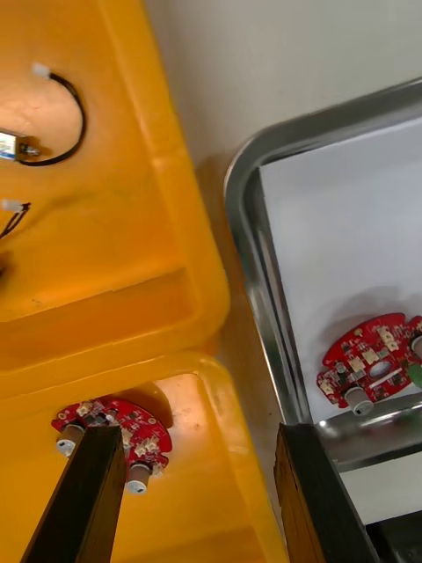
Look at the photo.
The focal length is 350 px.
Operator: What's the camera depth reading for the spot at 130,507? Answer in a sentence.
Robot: Looking through the camera, the spot at 130,507 is about 30.6 cm away.
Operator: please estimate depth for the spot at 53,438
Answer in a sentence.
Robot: Seen from the camera, the spot at 53,438 lies at a depth of 27.3 cm.
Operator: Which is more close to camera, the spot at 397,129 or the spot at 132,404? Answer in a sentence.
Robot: Of the spot at 132,404 and the spot at 397,129, the one nearer the lens is the spot at 397,129.
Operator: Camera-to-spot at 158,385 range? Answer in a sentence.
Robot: The estimated depth of the spot at 158,385 from the camera is 26.0 cm.
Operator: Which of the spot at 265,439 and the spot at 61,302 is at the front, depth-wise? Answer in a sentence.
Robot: Between the spot at 61,302 and the spot at 265,439, the nearer to the camera turns out to be the spot at 61,302.
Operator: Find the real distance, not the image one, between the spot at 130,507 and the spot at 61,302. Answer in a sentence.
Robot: Going straight from the spot at 130,507 to the spot at 61,302 covers 20.4 cm.
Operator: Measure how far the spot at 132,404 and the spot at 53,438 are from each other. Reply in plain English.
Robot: Straight-line distance, the spot at 132,404 to the spot at 53,438: 7.9 cm.
